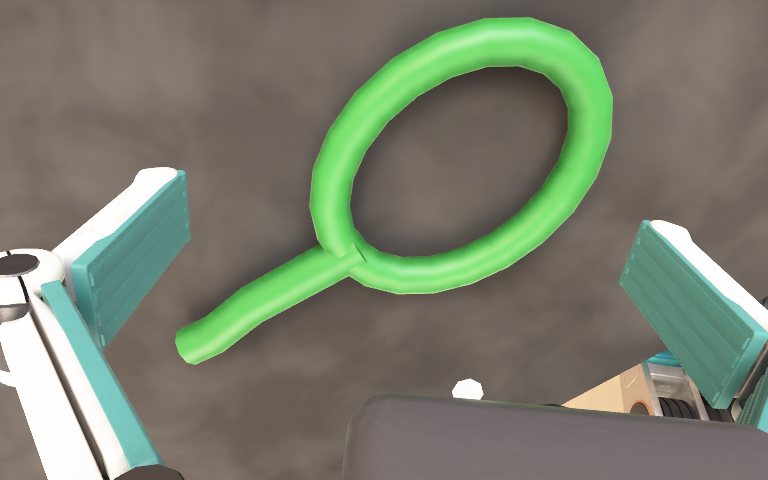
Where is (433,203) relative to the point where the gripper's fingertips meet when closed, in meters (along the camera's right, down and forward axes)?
(0.011, -0.011, 0.046)

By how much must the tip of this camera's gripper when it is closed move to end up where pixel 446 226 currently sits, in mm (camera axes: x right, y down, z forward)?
(17, -2, 51)

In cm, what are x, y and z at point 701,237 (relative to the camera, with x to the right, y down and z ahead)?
(13.7, -0.1, 22.8)

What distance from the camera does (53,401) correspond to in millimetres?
88

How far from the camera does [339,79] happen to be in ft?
0.637

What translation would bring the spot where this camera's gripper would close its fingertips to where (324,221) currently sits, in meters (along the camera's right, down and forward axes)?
(-0.032, -0.003, 0.030)

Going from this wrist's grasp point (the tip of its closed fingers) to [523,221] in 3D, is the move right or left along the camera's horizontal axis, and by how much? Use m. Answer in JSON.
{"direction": "right", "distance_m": 0.046}

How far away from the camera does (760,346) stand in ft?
0.395

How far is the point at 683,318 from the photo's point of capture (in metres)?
0.144

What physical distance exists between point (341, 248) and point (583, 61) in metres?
0.110

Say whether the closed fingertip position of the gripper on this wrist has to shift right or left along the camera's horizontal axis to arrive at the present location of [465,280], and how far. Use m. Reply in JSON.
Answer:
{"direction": "right", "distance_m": 0.024}

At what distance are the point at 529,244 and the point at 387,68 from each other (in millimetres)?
88

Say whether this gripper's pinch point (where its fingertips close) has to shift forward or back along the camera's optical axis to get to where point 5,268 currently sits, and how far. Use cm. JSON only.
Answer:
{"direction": "back", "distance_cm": 6.6}

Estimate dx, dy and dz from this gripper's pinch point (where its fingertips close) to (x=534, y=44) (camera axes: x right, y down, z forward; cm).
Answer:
(4.0, -6.1, 0.2)

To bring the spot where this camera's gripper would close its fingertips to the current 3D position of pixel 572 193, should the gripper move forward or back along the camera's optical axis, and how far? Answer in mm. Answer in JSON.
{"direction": "forward", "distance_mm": 27}

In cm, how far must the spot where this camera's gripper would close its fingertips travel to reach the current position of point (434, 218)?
5.1

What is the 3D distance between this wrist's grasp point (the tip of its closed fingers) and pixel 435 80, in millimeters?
52

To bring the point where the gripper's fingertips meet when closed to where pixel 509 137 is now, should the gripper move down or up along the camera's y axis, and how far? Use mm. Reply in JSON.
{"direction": "up", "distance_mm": 36}

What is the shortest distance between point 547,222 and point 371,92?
8.4cm

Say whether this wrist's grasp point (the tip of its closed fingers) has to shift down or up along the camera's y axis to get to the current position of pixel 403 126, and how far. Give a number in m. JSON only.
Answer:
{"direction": "up", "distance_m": 0.040}
